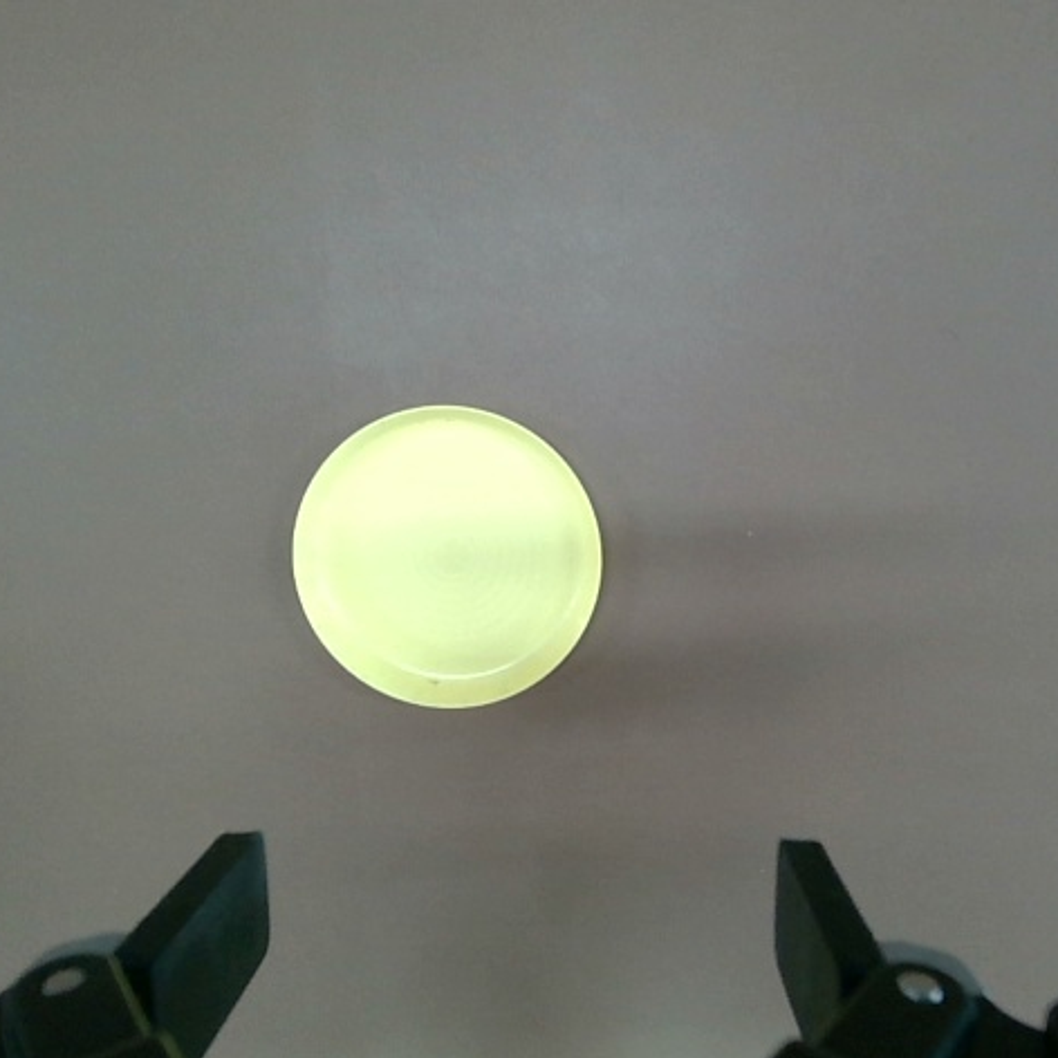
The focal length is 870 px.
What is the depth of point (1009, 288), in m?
0.51
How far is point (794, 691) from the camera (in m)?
0.55
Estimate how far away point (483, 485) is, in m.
0.53
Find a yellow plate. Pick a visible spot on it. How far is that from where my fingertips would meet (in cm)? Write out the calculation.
Where the fingertips would meet: at (529, 857), depth: about 16.4 cm
Yellow plate: at (449, 536), depth: about 53.3 cm
Ahead = object depth - fingertip depth = 53.3 - 16.4 = 36.9 cm
Right of the fingertips: about -7.3 cm
Down from the fingertips: about -6.3 cm
Straight-line distance = sqrt(ahead^2 + right^2 + down^2) = sqrt(36.9^2 + (-7.3)^2 + (-6.3)^2) = 38.1 cm
